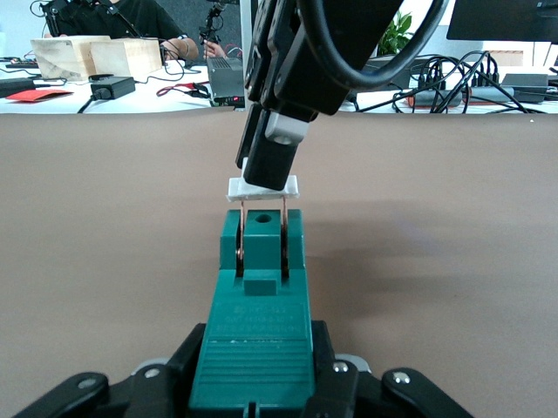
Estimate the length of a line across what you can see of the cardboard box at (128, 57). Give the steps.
Physical size ~ 20.0 cm
Edge pixels: (93, 57), (160, 57)
Size in the image = 160 - 93 = 67 px
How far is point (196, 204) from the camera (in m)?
0.29
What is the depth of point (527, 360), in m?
0.16
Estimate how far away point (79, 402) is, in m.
0.10
